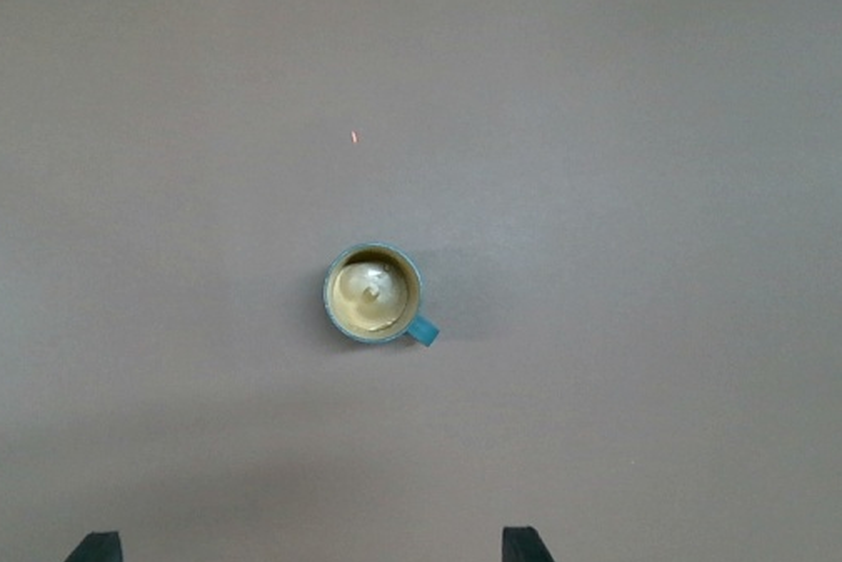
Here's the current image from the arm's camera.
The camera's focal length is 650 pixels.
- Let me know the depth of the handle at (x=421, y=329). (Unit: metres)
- 0.610 metres
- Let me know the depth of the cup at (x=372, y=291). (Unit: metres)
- 0.626 metres
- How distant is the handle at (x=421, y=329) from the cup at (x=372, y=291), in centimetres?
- 6.0 centimetres
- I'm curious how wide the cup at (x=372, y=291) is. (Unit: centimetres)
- 9.0 centimetres
